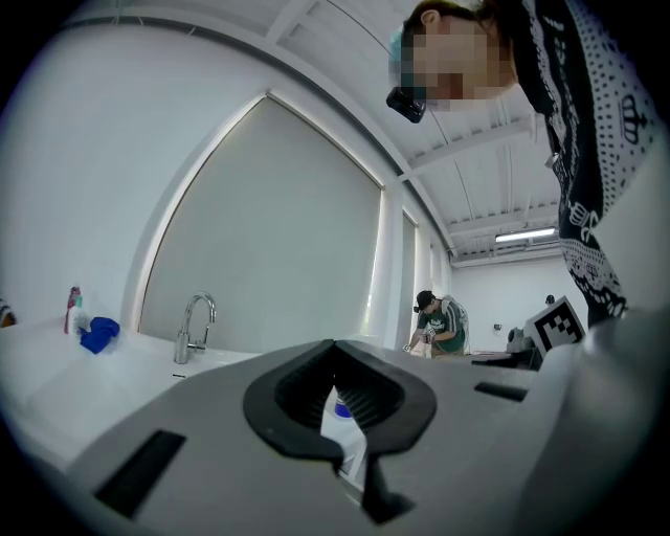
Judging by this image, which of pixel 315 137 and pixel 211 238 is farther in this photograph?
pixel 315 137

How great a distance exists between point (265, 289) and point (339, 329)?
66.4 cm

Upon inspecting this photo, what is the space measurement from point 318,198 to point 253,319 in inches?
37.41

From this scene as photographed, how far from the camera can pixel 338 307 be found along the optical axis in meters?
1.199

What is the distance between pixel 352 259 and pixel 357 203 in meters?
0.576

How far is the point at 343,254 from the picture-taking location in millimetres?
1287

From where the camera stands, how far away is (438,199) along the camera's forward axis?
229.6 centimetres

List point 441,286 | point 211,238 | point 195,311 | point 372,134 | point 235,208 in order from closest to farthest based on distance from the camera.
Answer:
point 195,311 < point 211,238 < point 235,208 < point 372,134 < point 441,286

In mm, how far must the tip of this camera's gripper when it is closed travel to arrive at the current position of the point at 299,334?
947

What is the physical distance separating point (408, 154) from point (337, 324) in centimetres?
216.6

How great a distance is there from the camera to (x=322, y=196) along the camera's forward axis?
1.188 meters

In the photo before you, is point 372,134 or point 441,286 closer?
point 372,134

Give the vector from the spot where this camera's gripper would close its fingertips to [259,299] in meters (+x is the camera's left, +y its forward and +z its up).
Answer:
(0.414, 0.692, -0.128)

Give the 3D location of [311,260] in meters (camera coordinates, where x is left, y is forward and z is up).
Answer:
(0.152, 1.063, 0.044)

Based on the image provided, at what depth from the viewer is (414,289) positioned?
2.234 metres

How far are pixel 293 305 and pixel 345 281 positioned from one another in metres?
0.497

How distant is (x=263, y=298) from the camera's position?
818 mm

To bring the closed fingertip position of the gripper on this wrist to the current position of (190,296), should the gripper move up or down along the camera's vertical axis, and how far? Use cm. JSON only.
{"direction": "down", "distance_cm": 8.6}

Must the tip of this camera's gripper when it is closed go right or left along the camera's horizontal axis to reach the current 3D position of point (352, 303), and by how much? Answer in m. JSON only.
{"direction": "right", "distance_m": 0.148}

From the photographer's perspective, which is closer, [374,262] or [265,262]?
[265,262]

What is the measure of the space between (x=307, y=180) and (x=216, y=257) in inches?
32.58

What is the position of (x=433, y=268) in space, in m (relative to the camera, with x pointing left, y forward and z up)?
(-2.083, 2.965, -0.041)

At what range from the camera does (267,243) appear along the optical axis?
864 mm

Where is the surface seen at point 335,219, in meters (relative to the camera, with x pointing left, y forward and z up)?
(-0.014, 1.255, 0.386)

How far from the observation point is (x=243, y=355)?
537 mm

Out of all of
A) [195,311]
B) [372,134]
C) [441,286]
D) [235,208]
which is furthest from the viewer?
[441,286]

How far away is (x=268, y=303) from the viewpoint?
836 mm
